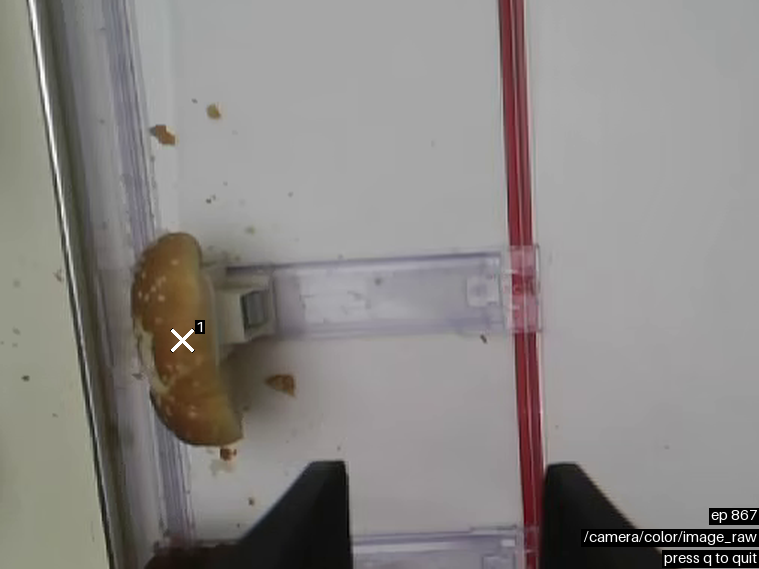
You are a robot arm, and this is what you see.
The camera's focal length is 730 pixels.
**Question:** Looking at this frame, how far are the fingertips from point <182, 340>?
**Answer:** 6.2 inches

